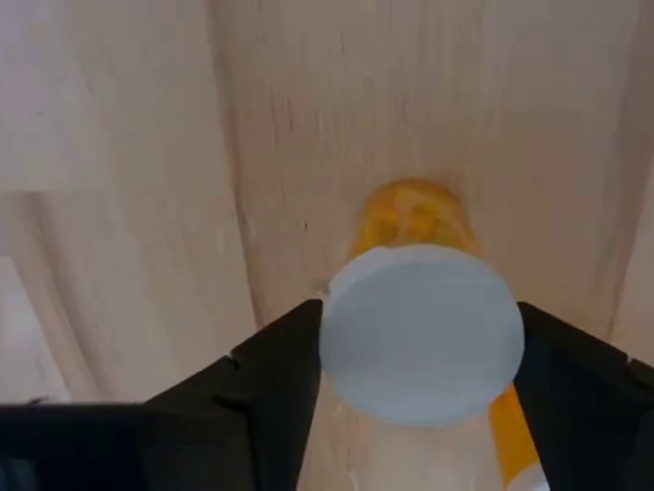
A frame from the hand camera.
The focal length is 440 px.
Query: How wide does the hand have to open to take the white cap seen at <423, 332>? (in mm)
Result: 42 mm, roughly.
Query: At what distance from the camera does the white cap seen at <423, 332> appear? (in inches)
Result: Looks like 3.7 in.
